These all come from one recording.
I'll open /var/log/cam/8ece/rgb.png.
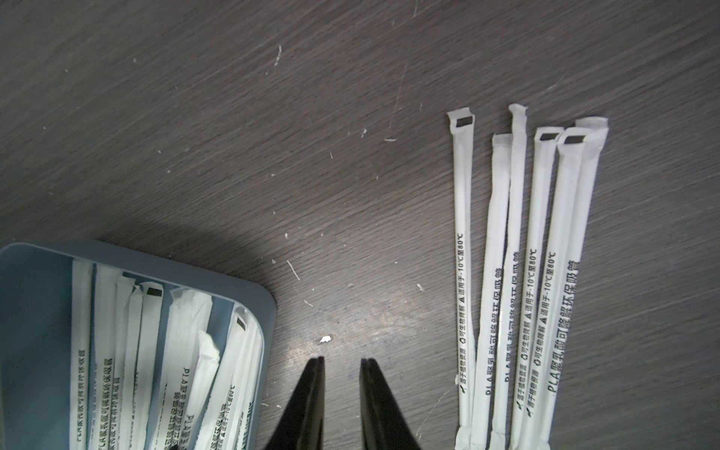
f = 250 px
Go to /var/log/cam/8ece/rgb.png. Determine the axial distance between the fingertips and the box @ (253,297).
3 inches.
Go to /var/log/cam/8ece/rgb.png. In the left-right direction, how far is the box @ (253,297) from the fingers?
Left: 3 inches.
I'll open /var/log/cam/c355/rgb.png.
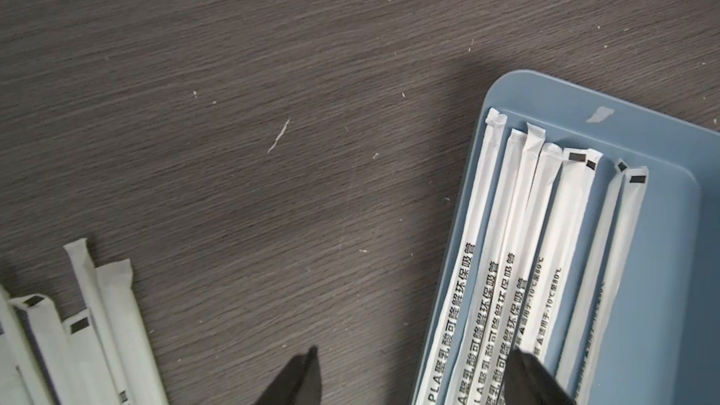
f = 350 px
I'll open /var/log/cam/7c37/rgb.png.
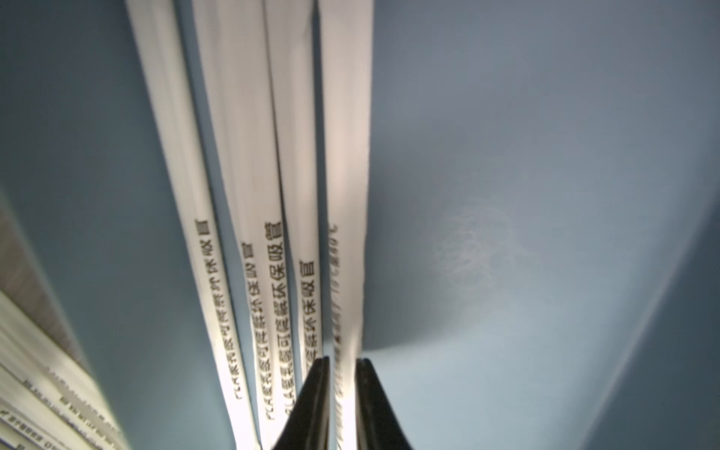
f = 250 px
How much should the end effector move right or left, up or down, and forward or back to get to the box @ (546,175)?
Right: 2 inches; up: 3 inches; forward: 0 inches.
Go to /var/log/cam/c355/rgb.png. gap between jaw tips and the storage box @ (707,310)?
9 inches.
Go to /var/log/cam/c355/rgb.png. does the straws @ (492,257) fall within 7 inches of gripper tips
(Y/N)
Y.
